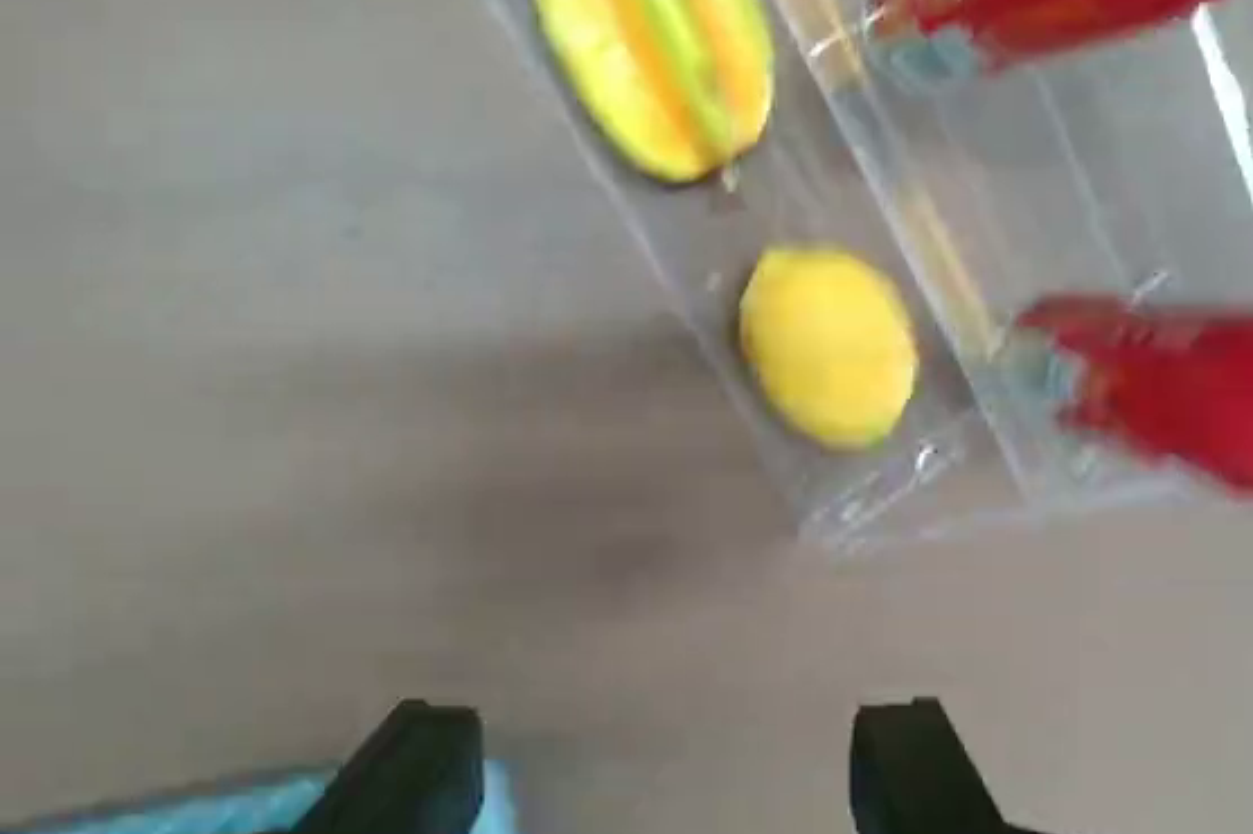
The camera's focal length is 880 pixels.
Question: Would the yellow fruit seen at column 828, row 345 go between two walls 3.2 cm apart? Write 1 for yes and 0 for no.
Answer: 0

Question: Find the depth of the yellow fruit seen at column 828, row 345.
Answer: Its depth is about 33.1 cm.

